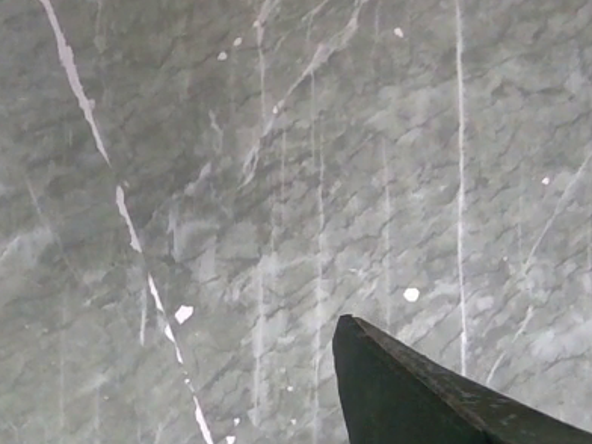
Looking at this photo, what's the depth of the spot at x=579, y=74? I need it in inches. Number only. 15.0
what is distance between the spot at x=471, y=129 and the spot at x=139, y=352
I need it in inches. Number only. 7.9
Point to the bare marble table, then give the depth in inches. x=175, y=109, 11.7 in
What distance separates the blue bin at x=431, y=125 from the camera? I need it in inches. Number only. Blue bin not visible
